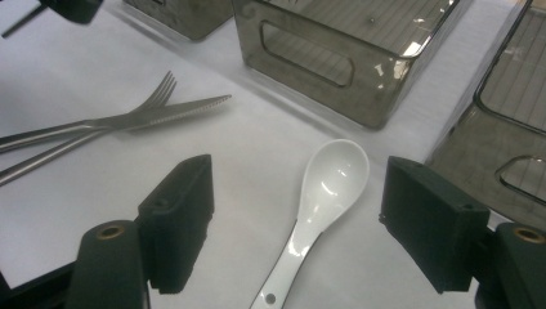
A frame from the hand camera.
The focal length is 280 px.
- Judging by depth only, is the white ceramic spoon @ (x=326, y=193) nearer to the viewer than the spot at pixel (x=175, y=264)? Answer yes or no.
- No
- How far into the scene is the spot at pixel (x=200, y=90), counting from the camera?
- Approx. 0.266m
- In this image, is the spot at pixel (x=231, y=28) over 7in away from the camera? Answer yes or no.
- Yes
